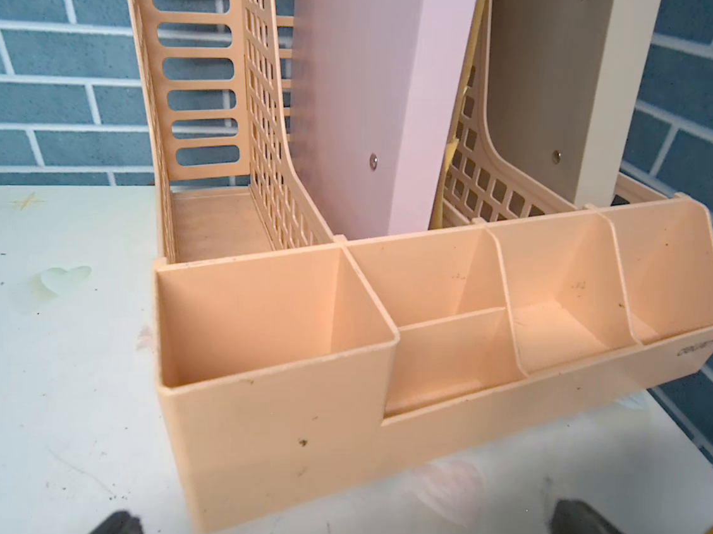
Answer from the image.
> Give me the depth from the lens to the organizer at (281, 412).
5.9 in.
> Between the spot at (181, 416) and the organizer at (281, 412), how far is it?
1.3 in.
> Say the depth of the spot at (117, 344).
10.5 in.
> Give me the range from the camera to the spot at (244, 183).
17.9 in.
